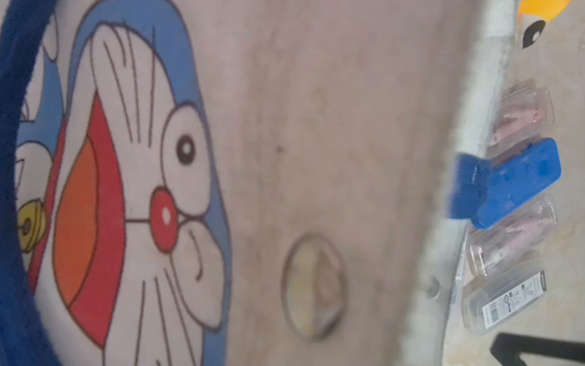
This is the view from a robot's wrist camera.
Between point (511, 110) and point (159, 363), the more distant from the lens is point (511, 110).
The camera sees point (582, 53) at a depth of 609 mm.
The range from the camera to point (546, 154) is 540 mm.
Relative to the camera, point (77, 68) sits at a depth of 132 mm.
